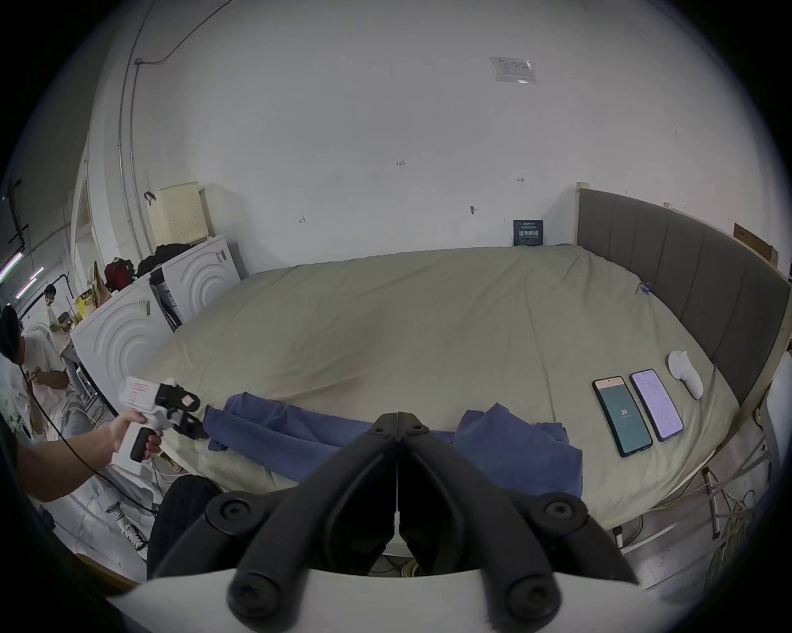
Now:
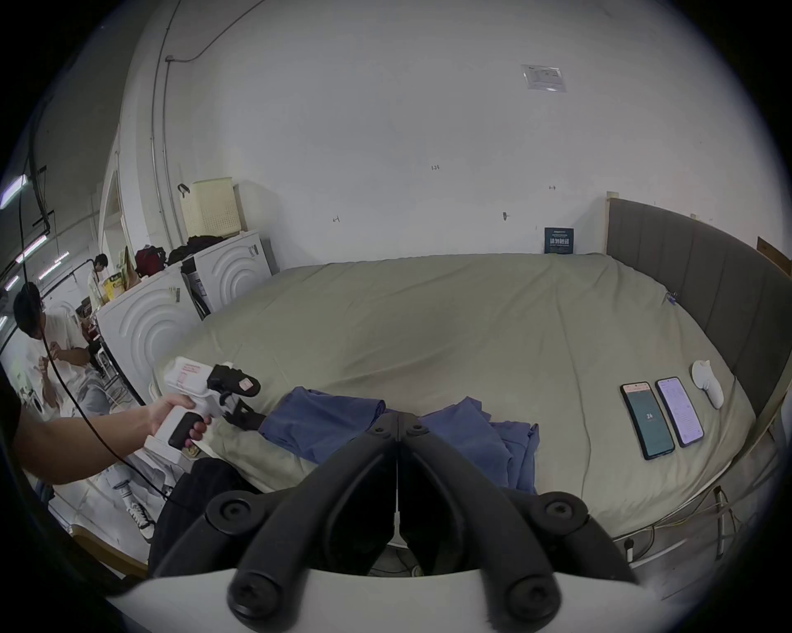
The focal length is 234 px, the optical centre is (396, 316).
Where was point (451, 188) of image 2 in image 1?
[417, 184]
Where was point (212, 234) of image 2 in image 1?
[180, 242]
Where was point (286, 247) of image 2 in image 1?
[254, 251]
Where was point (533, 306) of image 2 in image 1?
[501, 302]
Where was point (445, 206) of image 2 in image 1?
[412, 203]
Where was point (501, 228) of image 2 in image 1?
[469, 223]
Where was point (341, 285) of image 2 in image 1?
[308, 288]
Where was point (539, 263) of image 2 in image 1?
[508, 256]
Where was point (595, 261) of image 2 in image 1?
[565, 252]
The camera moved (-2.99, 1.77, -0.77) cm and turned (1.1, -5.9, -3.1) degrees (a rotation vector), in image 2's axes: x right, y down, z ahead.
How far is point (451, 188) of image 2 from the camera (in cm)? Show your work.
In image 1: (417, 184)
Lens distortion: too large to triangulate
Depth ≈ 107.7 cm
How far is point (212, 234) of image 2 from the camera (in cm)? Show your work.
In image 1: (180, 242)
Lens distortion: too large to triangulate
Depth ≈ 123.3 cm
